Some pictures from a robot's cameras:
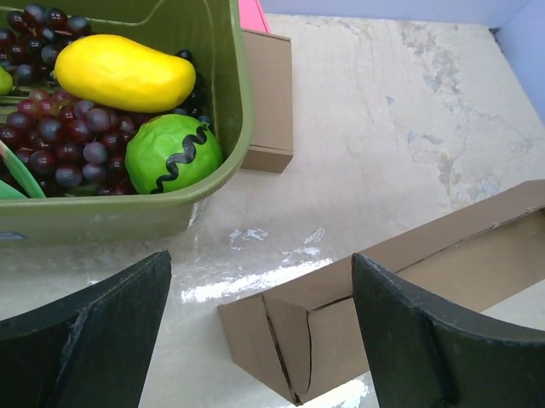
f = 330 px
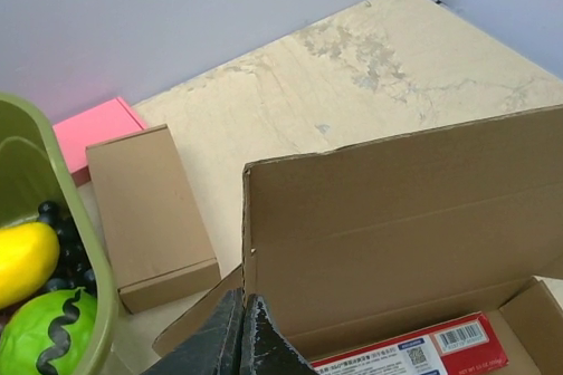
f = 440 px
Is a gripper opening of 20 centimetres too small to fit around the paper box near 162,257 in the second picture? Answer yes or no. no
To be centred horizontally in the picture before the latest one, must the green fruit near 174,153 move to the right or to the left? right
